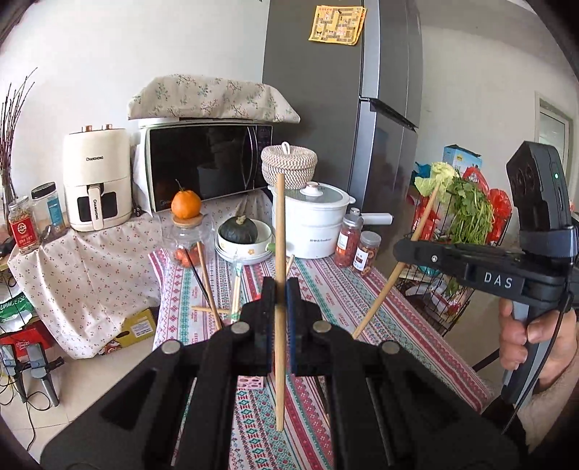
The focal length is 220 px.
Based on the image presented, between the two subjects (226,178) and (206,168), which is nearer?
(206,168)

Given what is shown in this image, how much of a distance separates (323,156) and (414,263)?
76.9cm

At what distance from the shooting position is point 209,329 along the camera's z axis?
394mm

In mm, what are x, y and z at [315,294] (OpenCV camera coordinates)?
(64, 145, 532)

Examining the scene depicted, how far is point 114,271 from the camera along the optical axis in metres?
0.537

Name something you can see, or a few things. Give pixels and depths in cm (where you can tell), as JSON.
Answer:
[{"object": "orange", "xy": [185, 203], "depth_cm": 50.6}, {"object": "glass jar", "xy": [186, 242]}, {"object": "patterned tablecloth", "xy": [348, 297], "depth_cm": 52.8}, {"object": "microwave", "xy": [206, 162], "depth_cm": 62.6}, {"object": "white pot", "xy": [315, 220], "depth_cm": 58.0}, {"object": "green squash", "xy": [239, 231], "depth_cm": 57.3}]

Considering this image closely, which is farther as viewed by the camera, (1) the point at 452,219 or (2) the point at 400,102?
(2) the point at 400,102

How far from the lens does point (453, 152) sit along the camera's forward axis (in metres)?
0.977

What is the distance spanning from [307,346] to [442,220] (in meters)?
0.632

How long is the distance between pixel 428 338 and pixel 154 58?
126.0 cm

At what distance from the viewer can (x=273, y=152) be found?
611 mm

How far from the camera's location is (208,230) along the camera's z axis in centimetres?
59.7

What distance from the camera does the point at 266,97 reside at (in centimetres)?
64.8

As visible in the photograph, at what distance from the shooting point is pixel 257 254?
57.9 centimetres

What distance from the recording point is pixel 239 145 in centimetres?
69.0

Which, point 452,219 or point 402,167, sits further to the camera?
point 402,167

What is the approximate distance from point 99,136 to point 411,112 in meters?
1.390

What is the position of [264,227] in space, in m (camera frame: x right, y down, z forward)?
(-0.072, -0.022, 0.653)
